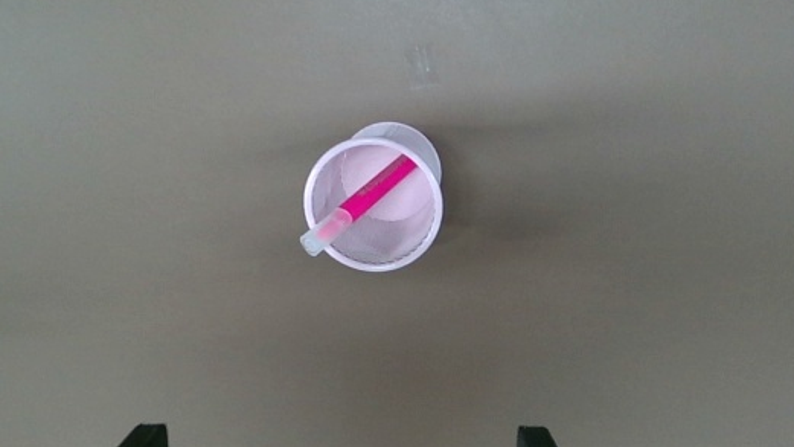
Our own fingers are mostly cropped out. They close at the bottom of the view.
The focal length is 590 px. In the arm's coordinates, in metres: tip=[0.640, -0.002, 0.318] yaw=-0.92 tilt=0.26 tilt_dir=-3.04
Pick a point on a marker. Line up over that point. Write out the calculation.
Marker: at (377, 194)
Spot straight below the gripper: (424, 172)
Error right in the picture ≈ -0.029 m
Error up in the picture ≈ -0.003 m
Picture right, in the arm's axes = (cos(yaw), sin(yaw)) = (cos(-0.92), sin(-0.92)) = (0.606, -0.796)
Picture up, in the arm's axes = (-sin(yaw), cos(yaw)) = (0.796, 0.606)
Move = error right × picture right + error up × picture up = -0.029 × (0.606, -0.796) + (-0.003) × (0.796, 0.606) = (-0.020, 0.021) m
New position = tip + move = (0.640, -0.002) + (-0.020, 0.021) = (0.620, 0.019) m
Length of the move = √((-0.020)² + 0.021²) = 0.029 m
Already lined up (within 0.02 m)? 0.029 ≥ 0.02, so no
